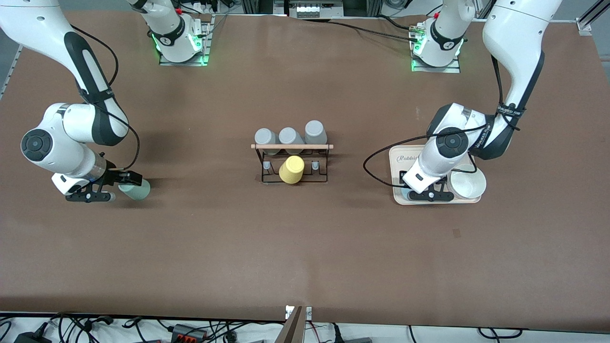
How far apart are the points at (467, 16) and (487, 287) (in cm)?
88.7
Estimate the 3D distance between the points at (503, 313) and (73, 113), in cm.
132.2
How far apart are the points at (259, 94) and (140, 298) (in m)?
0.82
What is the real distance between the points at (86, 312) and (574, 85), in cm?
193.7
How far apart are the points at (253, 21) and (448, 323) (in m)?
1.35
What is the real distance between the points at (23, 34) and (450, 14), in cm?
116.1
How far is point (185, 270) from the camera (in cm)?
100.8
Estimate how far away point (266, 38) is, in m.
1.30
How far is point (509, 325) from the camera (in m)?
0.96
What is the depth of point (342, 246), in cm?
103.5
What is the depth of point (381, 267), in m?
1.01
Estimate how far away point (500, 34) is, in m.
0.63
